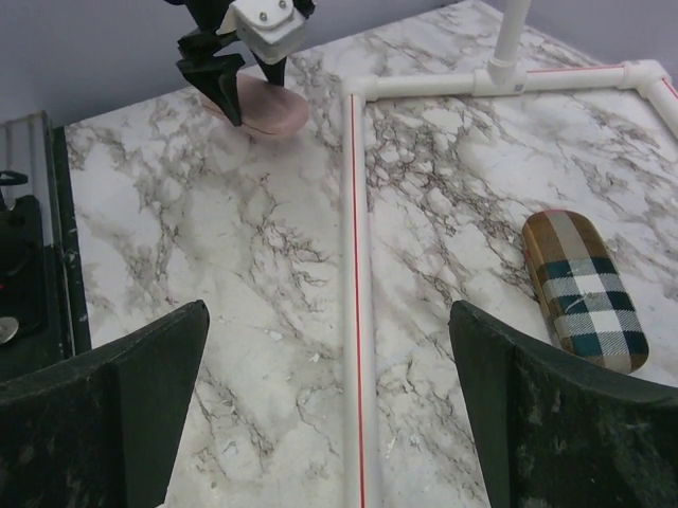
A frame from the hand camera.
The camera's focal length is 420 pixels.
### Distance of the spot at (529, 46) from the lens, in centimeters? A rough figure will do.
roughly 62 cm

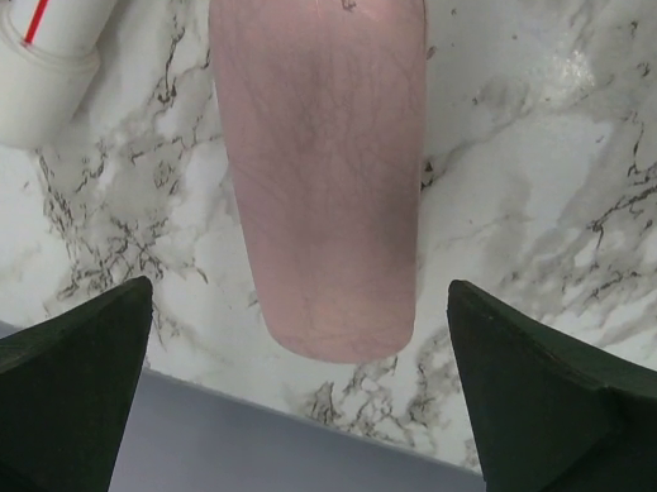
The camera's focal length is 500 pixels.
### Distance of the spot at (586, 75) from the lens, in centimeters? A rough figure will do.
roughly 15 cm

